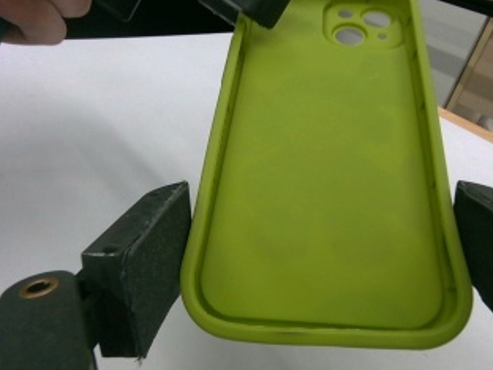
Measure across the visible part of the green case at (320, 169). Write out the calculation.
Physical size ≈ 6.7 cm
Edges: (204, 169), (444, 169)
Size in the image = 444 - 204 = 240 px
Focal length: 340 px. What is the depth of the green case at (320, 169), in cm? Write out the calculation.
Distance = focal length * physical size / size in the image = 340 * 6.7 / 240 = 9.5 cm
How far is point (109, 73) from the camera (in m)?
0.354
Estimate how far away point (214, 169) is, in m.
0.097
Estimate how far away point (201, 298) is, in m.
0.083
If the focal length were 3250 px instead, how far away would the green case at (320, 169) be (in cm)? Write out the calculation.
Distance = focal length * physical size / size in the image = 3250 * 6.7 / 240 = 90.7 cm
